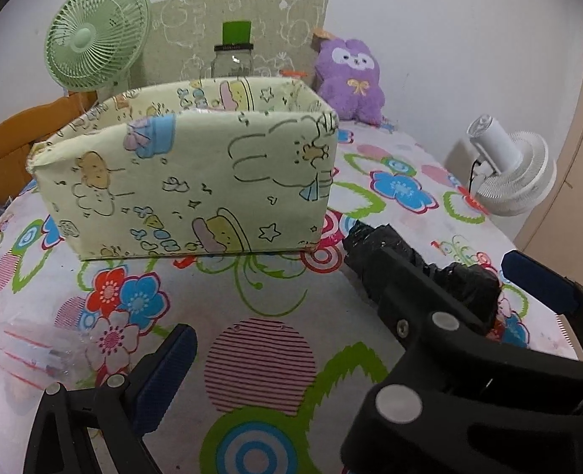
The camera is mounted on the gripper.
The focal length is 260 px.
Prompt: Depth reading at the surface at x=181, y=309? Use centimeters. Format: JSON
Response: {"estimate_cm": 14.2}

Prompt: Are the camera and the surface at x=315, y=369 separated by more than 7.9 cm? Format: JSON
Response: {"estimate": true}

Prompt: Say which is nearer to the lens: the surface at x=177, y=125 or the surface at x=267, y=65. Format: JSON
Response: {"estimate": "surface at x=177, y=125"}

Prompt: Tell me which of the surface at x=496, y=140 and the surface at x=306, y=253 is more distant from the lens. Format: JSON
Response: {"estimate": "surface at x=496, y=140"}

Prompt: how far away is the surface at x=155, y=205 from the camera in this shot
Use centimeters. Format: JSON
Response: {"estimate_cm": 13.5}

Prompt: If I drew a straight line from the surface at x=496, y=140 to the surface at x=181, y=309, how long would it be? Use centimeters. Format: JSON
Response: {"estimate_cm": 71.1}

